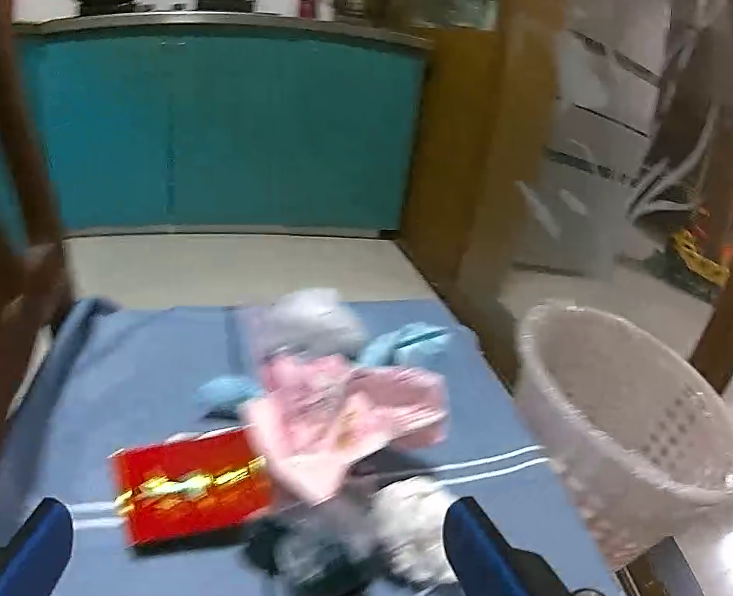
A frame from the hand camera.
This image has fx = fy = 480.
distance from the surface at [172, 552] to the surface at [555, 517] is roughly 266 millimeters
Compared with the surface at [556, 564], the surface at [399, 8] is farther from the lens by 1536 millimeters.
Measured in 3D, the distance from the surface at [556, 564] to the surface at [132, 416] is 325 millimeters.
